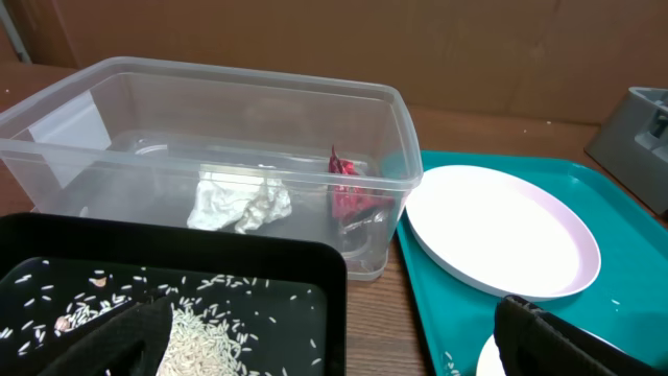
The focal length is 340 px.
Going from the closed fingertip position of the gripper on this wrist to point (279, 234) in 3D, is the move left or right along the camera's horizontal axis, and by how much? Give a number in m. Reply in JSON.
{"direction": "left", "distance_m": 0.044}

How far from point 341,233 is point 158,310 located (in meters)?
0.181

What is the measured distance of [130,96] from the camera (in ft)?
1.244

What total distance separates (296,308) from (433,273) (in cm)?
12.8

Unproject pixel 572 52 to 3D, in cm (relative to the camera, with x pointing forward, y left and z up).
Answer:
(54.5, -38.5, 22.1)

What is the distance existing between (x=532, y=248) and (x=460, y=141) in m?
0.223

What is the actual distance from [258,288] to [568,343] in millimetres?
237

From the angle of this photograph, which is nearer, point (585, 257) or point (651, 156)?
point (585, 257)

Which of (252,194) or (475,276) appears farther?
(475,276)

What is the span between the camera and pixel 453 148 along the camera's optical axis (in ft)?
1.630

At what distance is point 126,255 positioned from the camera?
271 mm

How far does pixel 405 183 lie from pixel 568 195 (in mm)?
310

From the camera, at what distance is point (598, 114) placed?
0.609m

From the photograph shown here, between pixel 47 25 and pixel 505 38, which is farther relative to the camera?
pixel 47 25

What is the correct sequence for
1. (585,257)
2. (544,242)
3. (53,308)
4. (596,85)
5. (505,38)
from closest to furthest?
(53,308) → (585,257) → (544,242) → (505,38) → (596,85)

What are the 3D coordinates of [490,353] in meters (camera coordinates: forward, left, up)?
(0.231, -0.106, -0.113)

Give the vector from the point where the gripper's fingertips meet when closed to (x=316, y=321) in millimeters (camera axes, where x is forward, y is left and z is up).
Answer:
(161, 13, -66)

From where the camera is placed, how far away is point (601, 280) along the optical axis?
0.319 metres

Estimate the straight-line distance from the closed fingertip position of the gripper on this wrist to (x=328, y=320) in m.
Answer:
0.174

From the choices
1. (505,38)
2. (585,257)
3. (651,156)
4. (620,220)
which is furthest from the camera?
(505,38)

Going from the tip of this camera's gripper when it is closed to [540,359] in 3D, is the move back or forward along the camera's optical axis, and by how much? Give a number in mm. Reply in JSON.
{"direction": "back", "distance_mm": 18}

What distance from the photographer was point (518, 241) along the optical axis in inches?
13.56

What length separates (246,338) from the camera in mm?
239

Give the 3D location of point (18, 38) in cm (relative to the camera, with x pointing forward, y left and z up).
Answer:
(63.6, 60.0, 28.5)

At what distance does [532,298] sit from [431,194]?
0.140 m

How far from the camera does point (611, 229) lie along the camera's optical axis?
0.381m

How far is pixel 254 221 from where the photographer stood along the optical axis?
0.913 ft
